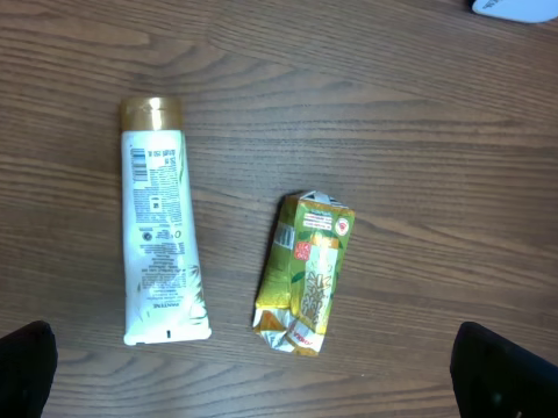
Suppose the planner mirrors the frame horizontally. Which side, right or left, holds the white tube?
Right
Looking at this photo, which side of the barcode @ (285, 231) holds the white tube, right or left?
Left
